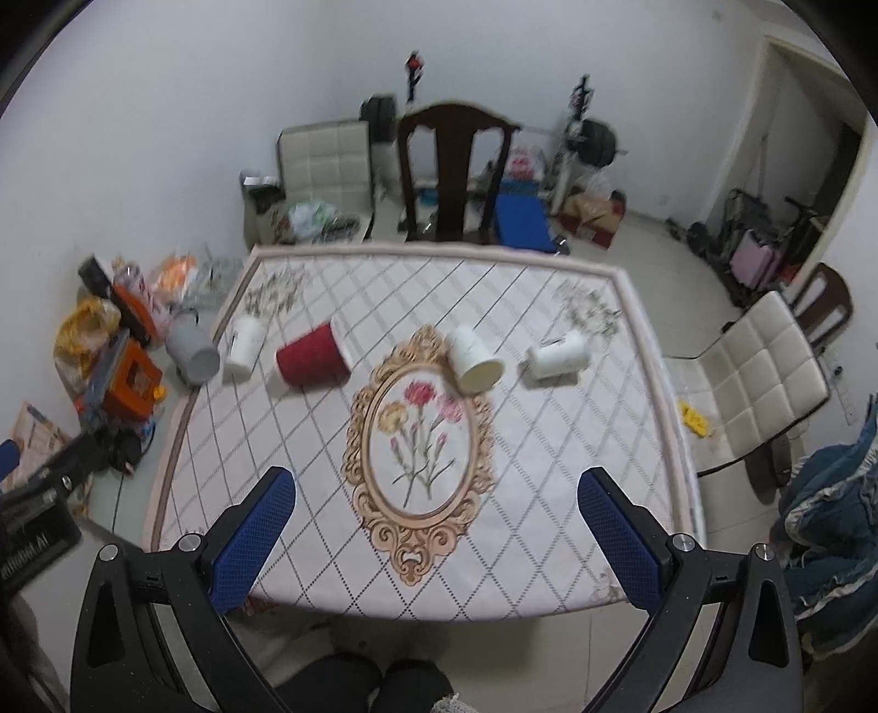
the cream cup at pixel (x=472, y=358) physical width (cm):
6.2
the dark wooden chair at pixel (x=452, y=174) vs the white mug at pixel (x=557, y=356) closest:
white mug
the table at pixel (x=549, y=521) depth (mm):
414
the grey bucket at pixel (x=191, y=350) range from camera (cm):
45.6
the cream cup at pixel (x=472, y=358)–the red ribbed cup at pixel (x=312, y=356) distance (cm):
23.0
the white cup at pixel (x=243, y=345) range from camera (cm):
49.4
